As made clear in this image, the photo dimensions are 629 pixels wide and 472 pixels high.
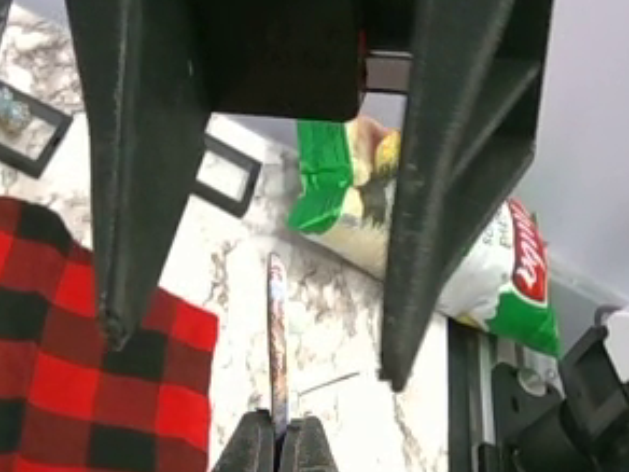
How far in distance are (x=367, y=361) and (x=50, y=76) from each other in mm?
333

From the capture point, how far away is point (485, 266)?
0.688 meters

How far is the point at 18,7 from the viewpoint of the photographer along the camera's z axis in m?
0.714

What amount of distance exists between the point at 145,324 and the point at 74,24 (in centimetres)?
39.5

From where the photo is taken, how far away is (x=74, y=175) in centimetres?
61.4

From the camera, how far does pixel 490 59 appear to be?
0.150m

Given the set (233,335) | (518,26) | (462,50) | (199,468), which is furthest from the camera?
(233,335)

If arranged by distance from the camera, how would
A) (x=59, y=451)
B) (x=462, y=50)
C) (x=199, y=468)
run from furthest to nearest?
(x=199, y=468) > (x=59, y=451) > (x=462, y=50)

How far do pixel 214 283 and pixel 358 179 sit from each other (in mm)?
145

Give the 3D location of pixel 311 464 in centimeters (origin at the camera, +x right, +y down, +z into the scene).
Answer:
(0.0, 3.1, 11.3)

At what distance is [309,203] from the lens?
664 millimetres

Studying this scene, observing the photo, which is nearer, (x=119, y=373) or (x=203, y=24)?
(x=203, y=24)

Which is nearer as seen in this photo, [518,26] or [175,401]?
[518,26]

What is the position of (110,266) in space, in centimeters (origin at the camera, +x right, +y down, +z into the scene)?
(-4.0, 0.6, 16.6)

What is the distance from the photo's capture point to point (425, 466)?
1.956 ft

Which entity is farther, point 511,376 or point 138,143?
point 511,376

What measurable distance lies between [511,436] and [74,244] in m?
0.362

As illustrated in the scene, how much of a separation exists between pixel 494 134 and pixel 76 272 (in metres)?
0.402

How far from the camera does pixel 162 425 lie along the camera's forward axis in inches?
19.60

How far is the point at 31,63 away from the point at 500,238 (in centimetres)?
40.1

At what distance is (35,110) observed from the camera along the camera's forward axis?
2.076 ft

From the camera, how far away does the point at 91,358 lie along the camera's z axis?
509 millimetres

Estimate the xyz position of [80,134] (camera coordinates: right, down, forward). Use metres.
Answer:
(-0.176, -0.075, 0.648)
